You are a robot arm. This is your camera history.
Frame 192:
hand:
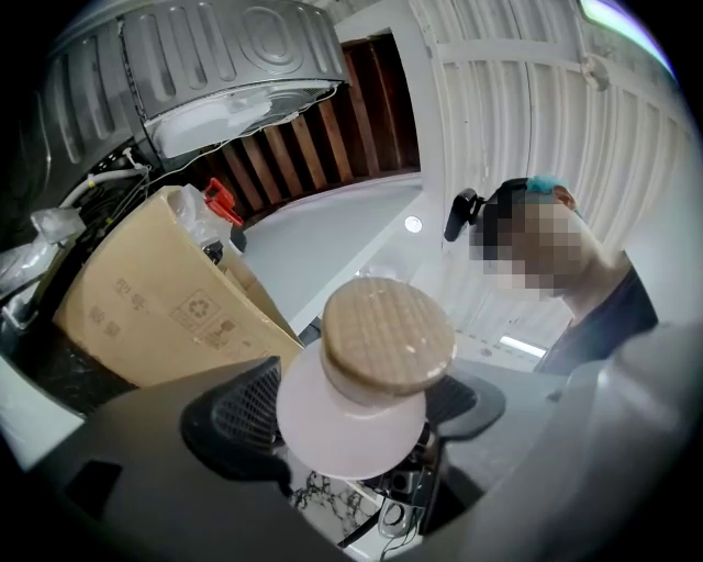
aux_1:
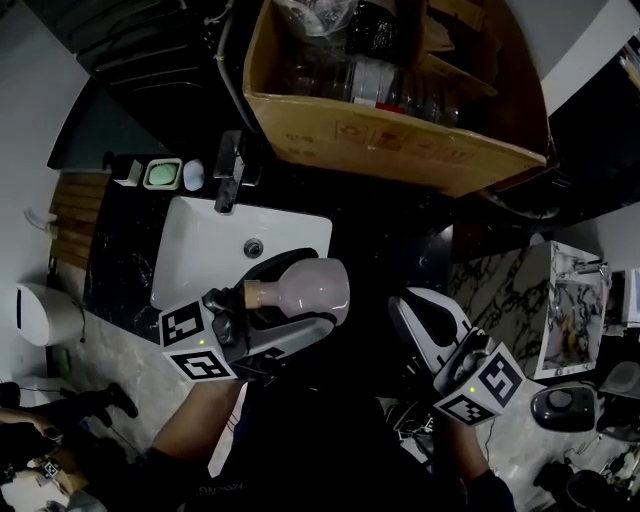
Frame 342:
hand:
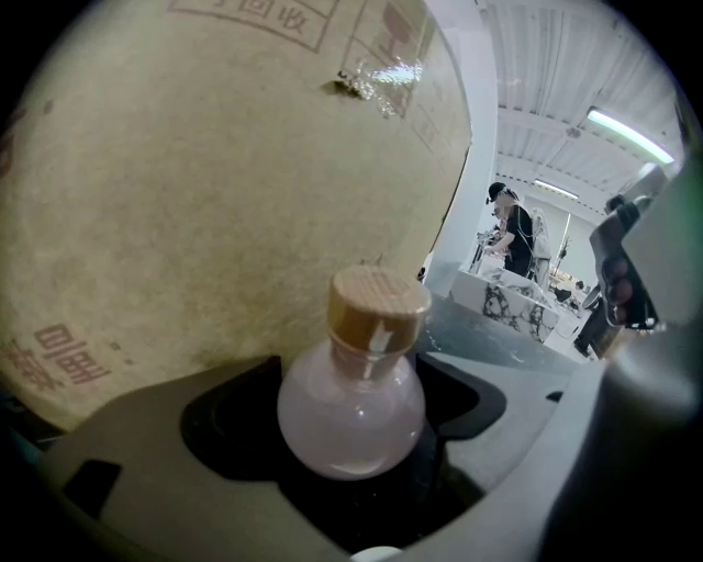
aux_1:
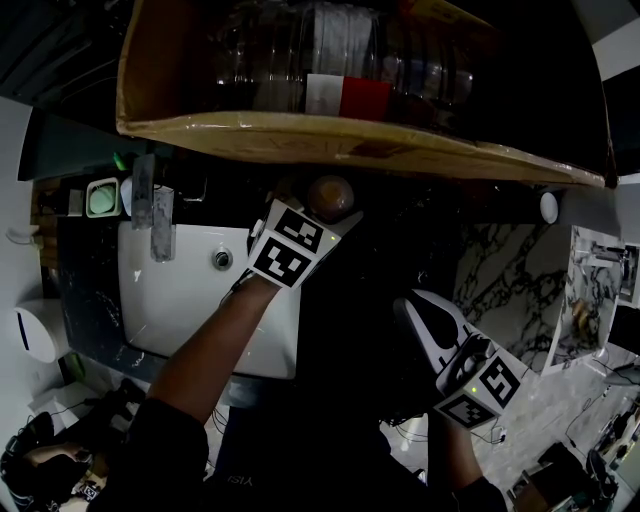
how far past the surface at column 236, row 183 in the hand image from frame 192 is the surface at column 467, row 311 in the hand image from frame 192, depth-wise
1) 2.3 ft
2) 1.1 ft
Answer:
1
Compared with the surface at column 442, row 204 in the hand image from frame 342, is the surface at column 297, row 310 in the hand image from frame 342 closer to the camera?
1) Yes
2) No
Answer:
1
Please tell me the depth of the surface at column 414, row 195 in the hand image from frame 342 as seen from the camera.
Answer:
0.4 ft.
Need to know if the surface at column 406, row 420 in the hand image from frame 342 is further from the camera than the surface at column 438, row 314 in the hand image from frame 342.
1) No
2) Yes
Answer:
1
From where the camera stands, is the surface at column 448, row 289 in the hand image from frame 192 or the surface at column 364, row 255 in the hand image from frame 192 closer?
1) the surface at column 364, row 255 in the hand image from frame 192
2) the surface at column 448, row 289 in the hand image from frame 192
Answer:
1
